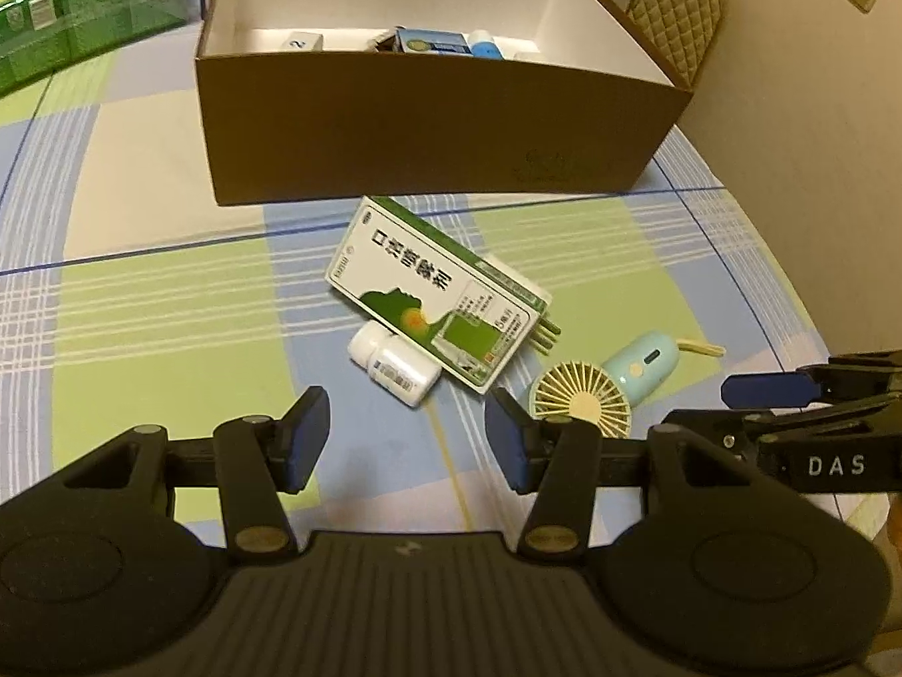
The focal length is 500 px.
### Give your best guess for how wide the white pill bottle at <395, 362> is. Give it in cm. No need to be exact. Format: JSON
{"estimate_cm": 3}

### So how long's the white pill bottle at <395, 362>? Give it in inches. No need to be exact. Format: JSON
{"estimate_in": 2}

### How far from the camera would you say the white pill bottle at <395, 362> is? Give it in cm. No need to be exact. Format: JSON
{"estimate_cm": 26}

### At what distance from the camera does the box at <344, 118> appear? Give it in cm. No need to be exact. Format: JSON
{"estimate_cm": 28}

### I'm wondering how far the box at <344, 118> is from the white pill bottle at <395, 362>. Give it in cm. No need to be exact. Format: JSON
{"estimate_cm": 14}

